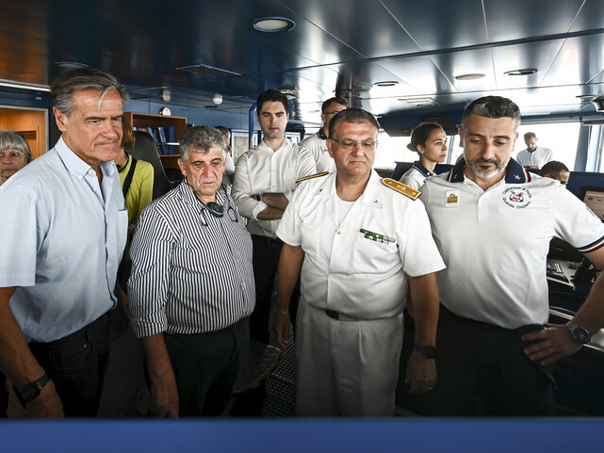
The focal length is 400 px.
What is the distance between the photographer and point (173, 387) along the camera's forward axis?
59.6 inches

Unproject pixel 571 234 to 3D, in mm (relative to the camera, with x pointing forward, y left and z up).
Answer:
(1565, -1038, -29)

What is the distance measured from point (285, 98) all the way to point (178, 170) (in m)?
3.35

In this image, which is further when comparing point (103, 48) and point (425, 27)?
point (103, 48)

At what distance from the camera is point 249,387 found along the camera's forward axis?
2376 millimetres

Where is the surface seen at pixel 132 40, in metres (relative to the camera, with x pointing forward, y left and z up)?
(3.99, 1.74, 1.91)

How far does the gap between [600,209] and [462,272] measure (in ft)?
7.29

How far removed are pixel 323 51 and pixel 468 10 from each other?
1.68 meters

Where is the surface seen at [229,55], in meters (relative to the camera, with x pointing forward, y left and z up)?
(4.66, 0.86, 2.03)

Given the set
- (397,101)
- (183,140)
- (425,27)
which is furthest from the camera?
(397,101)

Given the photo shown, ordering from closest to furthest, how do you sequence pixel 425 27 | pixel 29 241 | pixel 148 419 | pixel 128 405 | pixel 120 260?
pixel 148 419, pixel 29 241, pixel 120 260, pixel 128 405, pixel 425 27

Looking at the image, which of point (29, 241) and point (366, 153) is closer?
point (29, 241)

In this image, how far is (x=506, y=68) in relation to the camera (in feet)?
17.5

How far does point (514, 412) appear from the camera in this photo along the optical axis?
5.26 ft

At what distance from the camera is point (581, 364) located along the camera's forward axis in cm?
184

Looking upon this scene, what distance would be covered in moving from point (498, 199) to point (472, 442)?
1.27 m

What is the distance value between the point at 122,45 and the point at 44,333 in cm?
392

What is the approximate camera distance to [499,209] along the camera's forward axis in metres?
1.61

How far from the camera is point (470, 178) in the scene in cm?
172

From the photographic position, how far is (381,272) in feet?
5.42

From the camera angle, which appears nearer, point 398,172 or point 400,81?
point 398,172

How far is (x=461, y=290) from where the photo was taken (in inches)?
65.5

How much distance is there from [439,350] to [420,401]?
901mm
